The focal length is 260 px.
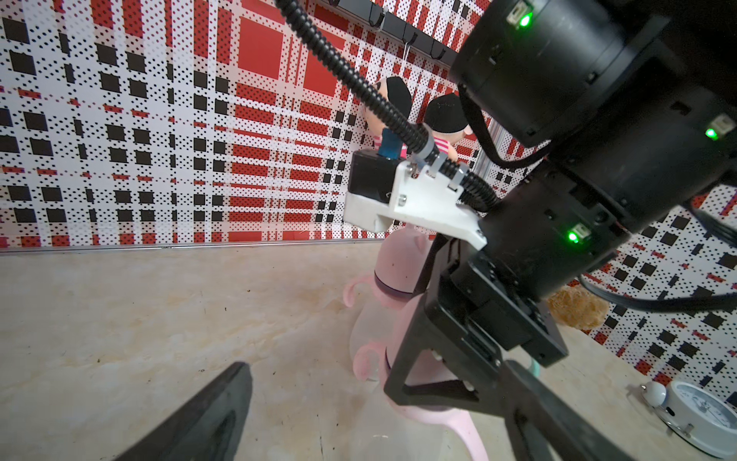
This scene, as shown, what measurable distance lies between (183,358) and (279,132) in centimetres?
39.6

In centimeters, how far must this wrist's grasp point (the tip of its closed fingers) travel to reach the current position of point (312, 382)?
25.5

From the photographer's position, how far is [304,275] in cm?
49.1

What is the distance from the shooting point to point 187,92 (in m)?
0.42

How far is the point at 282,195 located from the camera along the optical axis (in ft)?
1.94

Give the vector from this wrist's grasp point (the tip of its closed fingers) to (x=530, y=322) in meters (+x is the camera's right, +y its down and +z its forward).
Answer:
(0.071, -0.011, 0.022)

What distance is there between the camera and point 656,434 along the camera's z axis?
1.207 ft

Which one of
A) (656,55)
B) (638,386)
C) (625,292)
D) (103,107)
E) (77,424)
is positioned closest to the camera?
(656,55)

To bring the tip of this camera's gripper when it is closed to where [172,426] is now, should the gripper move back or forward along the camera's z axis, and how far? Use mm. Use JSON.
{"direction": "back", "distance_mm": 30}

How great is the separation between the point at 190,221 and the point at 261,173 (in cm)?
16.2

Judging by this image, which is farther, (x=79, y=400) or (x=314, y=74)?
(x=314, y=74)

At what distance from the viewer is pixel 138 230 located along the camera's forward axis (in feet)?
1.56

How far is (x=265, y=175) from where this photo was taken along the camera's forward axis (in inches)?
21.69

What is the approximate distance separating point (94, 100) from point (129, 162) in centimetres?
8.9

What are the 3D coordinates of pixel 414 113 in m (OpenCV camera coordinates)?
(0.108, -0.274, 0.664)

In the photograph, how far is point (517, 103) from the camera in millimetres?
114

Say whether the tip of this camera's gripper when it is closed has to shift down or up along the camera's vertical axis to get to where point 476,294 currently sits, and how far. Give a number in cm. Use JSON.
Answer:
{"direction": "up", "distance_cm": 2.1}

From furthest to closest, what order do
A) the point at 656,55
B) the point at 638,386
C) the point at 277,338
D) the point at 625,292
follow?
1. the point at 625,292
2. the point at 638,386
3. the point at 277,338
4. the point at 656,55

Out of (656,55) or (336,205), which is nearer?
(656,55)

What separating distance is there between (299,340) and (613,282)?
2.282 feet

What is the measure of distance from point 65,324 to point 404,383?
0.40 m

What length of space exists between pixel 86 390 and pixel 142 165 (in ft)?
1.09

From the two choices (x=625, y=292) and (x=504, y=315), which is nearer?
(x=504, y=315)

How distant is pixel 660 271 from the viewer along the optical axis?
53.2cm

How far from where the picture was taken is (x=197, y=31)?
1.301ft

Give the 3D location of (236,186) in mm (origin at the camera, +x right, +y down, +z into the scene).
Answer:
(-279, -80, 531)

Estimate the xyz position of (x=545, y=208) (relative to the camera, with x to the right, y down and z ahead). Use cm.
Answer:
(8.5, -0.9, 12.7)
